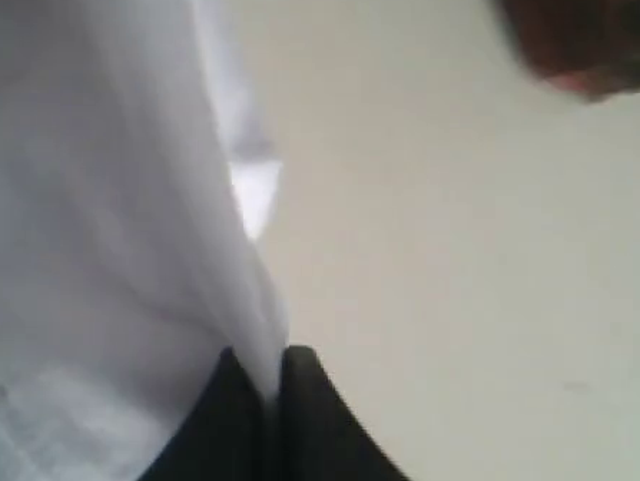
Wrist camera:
The scene depth at point [342, 275] is 223mm.
Point [557, 351] and point [468, 209] are 61mm apart.
From the viewpoint of this photo, point [557, 351] is 262mm away.
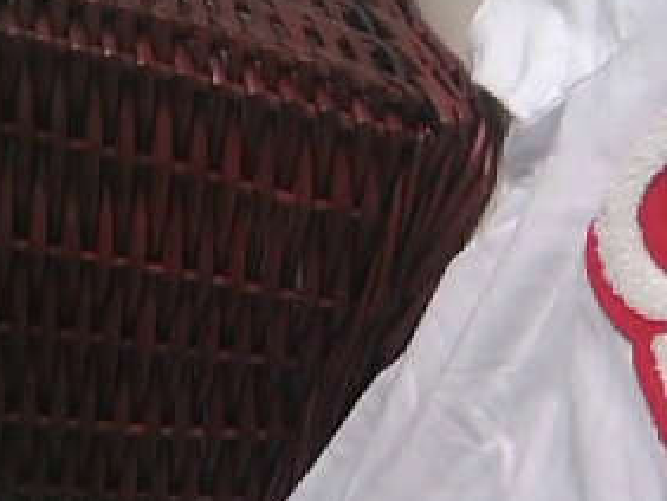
The scene depth at point [599, 223] is 379mm.
Point [17, 185] and point [599, 223] are 216mm apart.
From the viewpoint of this photo, point [88, 48] is 434mm away.
